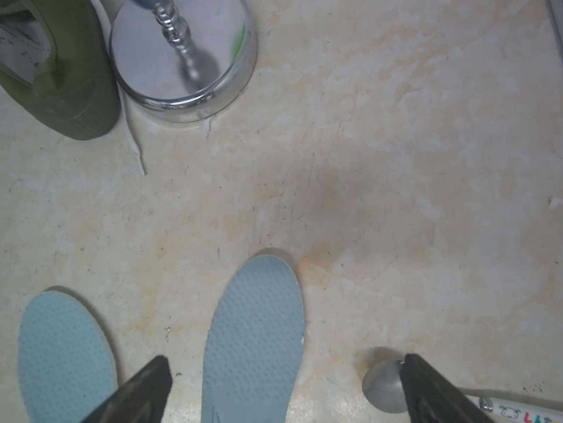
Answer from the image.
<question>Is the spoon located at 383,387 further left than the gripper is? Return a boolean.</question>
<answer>False</answer>
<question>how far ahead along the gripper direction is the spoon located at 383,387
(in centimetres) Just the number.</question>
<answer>4.4</answer>
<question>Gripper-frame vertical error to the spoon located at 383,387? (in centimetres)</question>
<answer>down: 9.1</answer>
